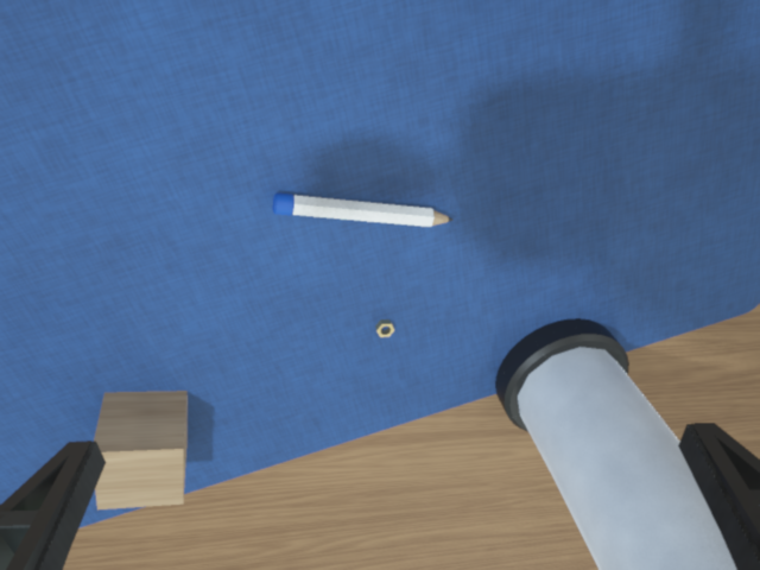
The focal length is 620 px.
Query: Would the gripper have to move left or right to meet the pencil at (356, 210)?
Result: left
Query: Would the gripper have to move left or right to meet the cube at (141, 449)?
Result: left
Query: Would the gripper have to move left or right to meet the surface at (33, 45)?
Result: left
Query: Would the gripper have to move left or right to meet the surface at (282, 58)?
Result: left
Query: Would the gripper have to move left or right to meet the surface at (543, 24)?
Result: right
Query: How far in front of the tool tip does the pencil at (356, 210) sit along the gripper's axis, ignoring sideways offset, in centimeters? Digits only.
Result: 20.4
